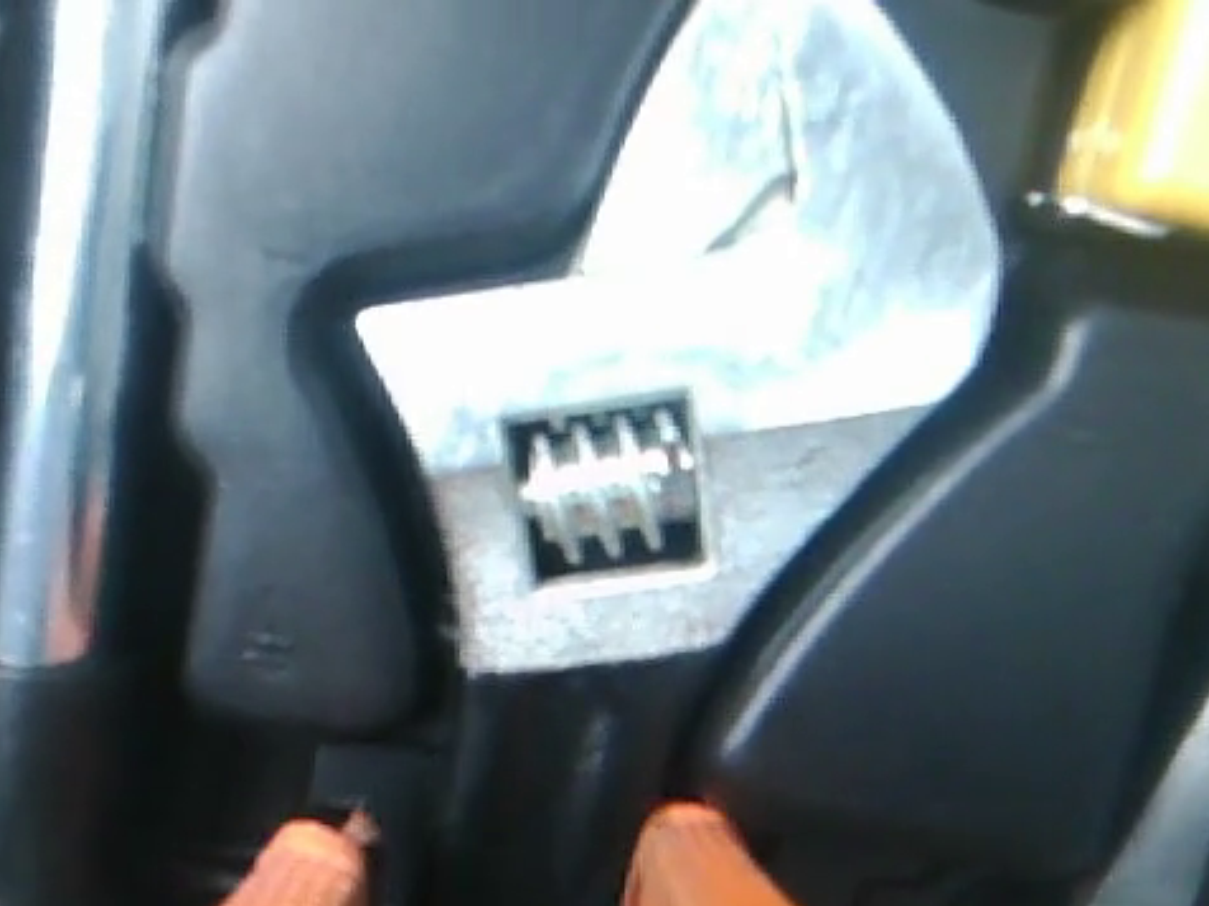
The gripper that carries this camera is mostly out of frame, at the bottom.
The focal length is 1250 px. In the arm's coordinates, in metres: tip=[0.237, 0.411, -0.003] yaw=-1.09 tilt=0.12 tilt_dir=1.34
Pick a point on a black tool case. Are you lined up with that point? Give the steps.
Black tool case: pixel (361, 153)
Spot straight below the gripper: (514, 888)
Gap right in the image ≈ -0.013 m
Gap up in the image ≈ 0.066 m
Image right, in the arm's axes = (cos(yaw), sin(yaw)) = (cos(-1.09), sin(-1.09)) = (0.462, -0.887)
Image up, in the arm's axes = (-sin(yaw), cos(yaw)) = (0.887, 0.462)
Move = gap right × image right + gap up × image up = -0.013 × (0.462, -0.887) + 0.066 × (0.887, 0.462) = (0.053, 0.042) m
Goal = tip + move = (0.237, 0.411) + (0.053, 0.042) = (0.290, 0.453) m
Length of the move = √(0.053² + 0.042²) = 0.068 m
Lined up (within 0.02 m)? 0.068 ≥ 0.02, so no
